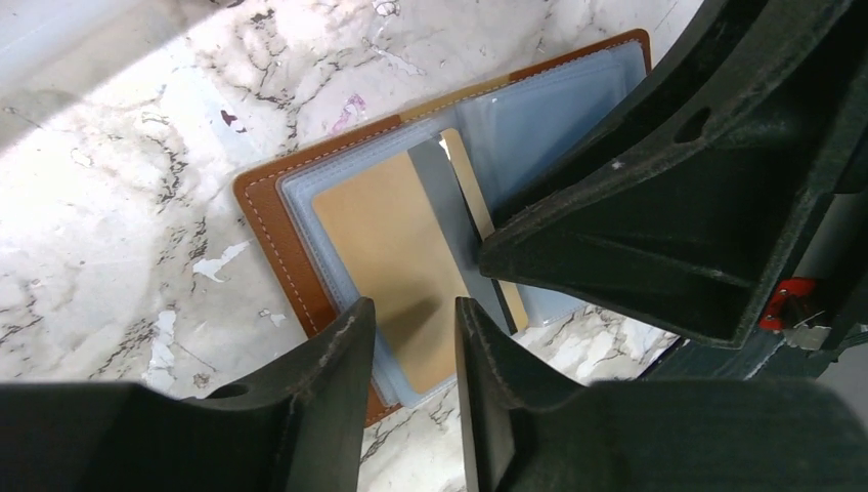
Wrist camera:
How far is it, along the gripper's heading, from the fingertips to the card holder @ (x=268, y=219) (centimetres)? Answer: About 1.3 cm along the axis.
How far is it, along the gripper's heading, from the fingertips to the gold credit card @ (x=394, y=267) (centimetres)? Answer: About 1.2 cm along the axis.
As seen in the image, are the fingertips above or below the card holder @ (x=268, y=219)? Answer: In the image, the fingertips are below the card holder @ (x=268, y=219).
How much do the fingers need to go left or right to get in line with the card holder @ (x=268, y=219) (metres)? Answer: For the card holder @ (x=268, y=219): 0.045 m left.
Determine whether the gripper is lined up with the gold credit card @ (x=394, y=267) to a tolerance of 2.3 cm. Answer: yes
